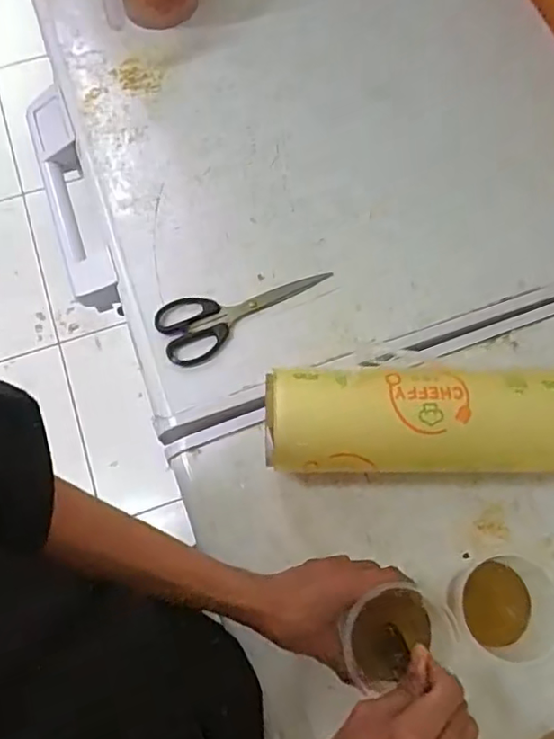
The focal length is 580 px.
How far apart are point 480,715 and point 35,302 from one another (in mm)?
1472

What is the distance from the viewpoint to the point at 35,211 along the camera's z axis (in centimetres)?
164.5

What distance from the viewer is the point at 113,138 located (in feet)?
2.359

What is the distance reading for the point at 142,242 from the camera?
676 mm

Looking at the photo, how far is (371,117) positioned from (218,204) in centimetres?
22.5

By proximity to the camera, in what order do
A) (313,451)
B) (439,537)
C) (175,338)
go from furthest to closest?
(175,338)
(439,537)
(313,451)

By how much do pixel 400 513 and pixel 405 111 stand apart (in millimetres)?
502

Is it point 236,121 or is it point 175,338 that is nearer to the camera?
point 175,338

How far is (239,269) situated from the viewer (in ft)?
2.143

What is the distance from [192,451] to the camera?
585 mm

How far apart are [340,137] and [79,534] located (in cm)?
56.5

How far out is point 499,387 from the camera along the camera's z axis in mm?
509

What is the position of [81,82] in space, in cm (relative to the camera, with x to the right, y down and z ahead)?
(-25.3, -37.1, 74.5)

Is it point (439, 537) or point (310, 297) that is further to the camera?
point (310, 297)

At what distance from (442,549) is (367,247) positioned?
1.106 feet

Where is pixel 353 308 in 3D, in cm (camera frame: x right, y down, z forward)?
(8.5, -6.7, 63.8)

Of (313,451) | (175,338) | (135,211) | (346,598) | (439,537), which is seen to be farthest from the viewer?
(135,211)

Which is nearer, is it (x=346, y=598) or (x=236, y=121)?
(x=346, y=598)

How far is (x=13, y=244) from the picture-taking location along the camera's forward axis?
159.5 centimetres

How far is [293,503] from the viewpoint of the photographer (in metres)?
0.577

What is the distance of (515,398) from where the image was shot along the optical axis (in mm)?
504

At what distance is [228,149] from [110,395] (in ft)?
3.165

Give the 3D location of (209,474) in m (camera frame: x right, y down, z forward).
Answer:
(-0.068, 0.106, 0.584)
